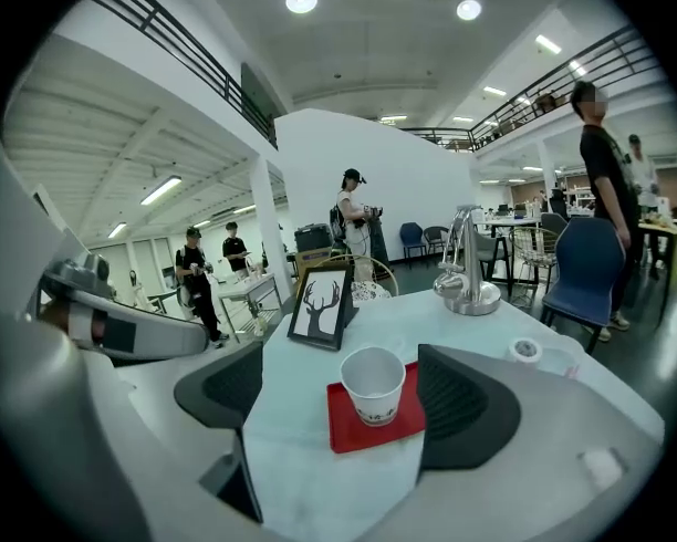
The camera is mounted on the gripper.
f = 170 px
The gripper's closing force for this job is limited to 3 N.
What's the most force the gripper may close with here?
The gripper may close with at most 3 N of force.

Does the cup at pixel [375, 384] sit beyond the 0.5m mark from the camera?
no

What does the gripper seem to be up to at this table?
Picking up or placing a cup

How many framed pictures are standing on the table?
Just one

Can you measure the point at [247, 147] to the point at [284, 260]? No need to be exact.
around 1.9m

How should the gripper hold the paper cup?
Grip it gently around the sides and keep it upright so it doesn't get crushed or tipped.

What's the as-the-crow-flies distance from the cup at pixel [375, 384] to the point at [312, 239]? No need to be exact.
around 2.5m

